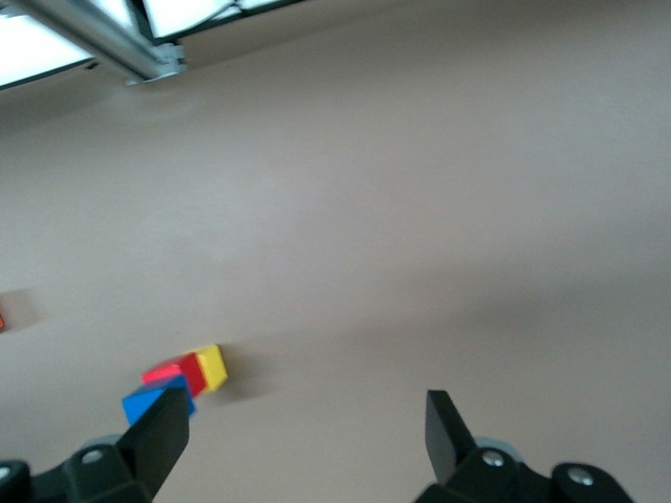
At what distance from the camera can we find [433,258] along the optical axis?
1.730ft

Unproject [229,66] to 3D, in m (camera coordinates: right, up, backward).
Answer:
(-0.144, 0.247, -0.533)

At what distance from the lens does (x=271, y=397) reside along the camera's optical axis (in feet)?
1.830

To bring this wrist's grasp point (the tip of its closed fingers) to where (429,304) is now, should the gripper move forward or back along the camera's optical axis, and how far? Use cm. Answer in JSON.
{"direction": "forward", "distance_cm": 36.8}

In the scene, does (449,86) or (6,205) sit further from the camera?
(6,205)

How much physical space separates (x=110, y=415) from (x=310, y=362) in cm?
30.6

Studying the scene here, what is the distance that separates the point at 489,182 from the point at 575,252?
0.140 meters

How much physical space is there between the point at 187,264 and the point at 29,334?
0.263 meters

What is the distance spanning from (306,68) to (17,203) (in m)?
0.452

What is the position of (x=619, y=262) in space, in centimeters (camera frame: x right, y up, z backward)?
(35.5, -1.2, -50.8)

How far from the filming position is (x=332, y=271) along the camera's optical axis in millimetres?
540

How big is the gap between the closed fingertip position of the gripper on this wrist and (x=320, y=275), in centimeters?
37.9

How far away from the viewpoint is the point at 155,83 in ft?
1.782

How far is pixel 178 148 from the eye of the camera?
54.7 cm

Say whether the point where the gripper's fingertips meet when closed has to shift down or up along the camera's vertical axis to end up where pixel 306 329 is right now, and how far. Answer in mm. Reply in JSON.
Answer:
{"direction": "down", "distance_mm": 43}

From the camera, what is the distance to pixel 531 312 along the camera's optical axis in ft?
1.710

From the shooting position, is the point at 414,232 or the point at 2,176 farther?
the point at 2,176

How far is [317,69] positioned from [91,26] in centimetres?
25.2

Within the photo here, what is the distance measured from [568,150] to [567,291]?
179mm

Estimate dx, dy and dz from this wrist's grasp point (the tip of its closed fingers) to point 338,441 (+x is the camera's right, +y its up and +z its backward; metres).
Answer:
(0.011, -0.199, -0.389)

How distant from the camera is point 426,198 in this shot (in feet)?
1.718

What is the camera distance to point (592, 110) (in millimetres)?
499

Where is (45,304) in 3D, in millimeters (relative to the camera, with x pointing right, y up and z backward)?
(-421, -74, -579)

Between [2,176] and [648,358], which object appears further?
[2,176]

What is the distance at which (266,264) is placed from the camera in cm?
54.7
